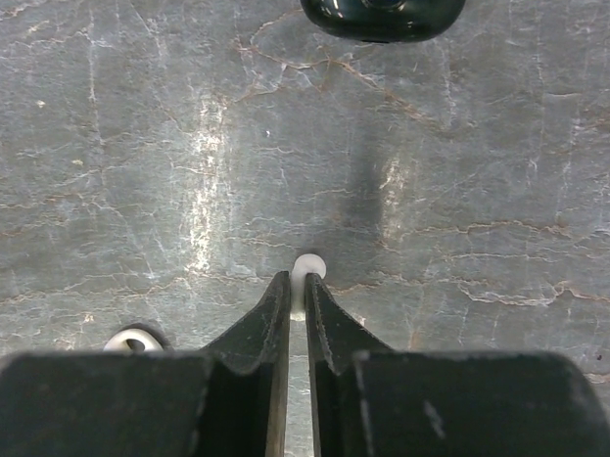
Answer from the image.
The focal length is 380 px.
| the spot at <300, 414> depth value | 11.8 centimeters |
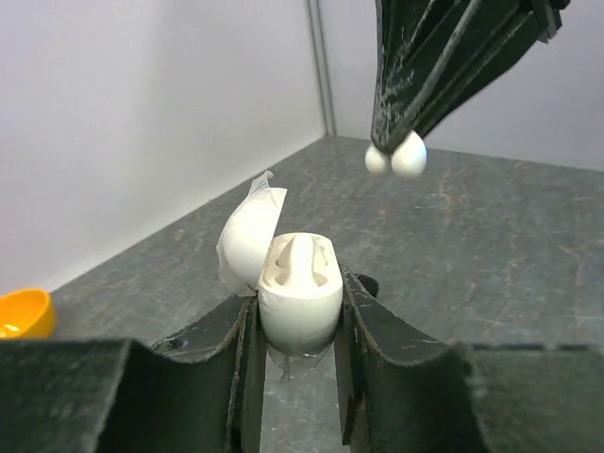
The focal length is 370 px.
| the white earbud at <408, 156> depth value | 16.2 centimeters |
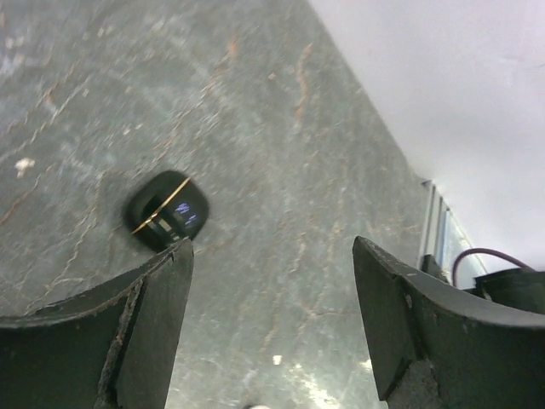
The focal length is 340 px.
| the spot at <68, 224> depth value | 17.8 centimeters |
